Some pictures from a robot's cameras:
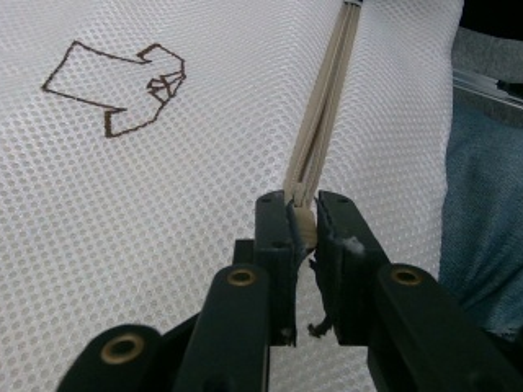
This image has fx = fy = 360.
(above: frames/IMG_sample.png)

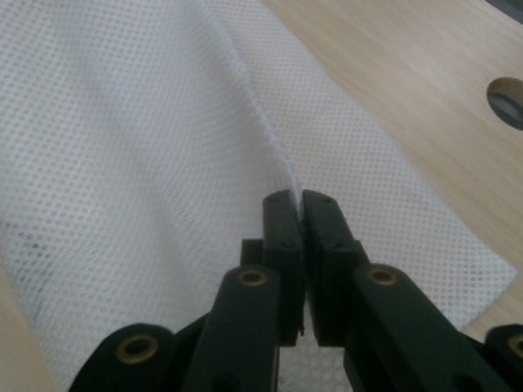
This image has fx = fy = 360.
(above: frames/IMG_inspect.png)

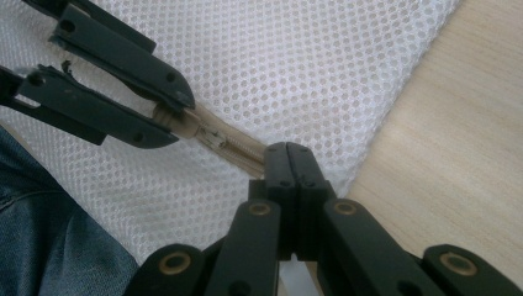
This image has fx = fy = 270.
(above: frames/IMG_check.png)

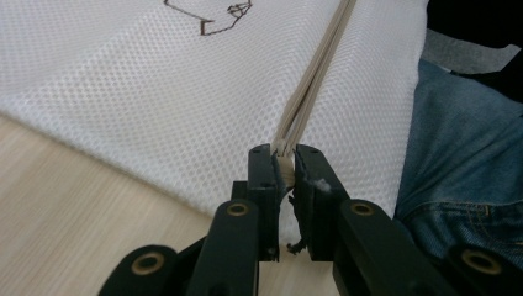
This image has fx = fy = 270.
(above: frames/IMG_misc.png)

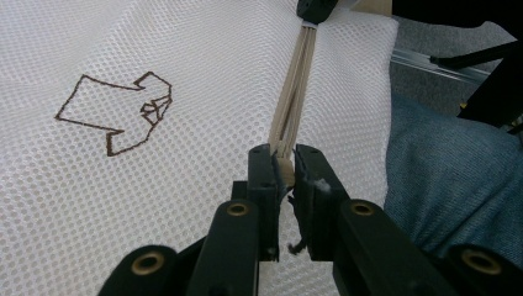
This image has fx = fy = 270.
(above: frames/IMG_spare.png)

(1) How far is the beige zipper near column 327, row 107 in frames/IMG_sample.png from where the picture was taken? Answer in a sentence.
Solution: The depth of the beige zipper near column 327, row 107 in frames/IMG_sample.png is 182mm.
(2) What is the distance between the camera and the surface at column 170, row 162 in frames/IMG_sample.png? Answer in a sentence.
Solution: The z-distance from the camera to the surface at column 170, row 162 in frames/IMG_sample.png is 171mm.
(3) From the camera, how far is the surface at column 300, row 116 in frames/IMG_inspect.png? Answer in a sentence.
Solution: In camera coordinates, the surface at column 300, row 116 in frames/IMG_inspect.png has a depth of 222mm.
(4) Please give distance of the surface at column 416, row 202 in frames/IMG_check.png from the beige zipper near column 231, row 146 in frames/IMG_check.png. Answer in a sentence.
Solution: From the surface at column 416, row 202 in frames/IMG_check.png to the beige zipper near column 231, row 146 in frames/IMG_check.png it is 76mm.
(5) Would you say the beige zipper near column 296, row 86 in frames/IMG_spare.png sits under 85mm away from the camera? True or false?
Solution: False.
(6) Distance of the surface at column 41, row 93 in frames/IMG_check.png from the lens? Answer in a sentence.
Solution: Measured from the camera, the surface at column 41, row 93 in frames/IMG_check.png is 68mm away.
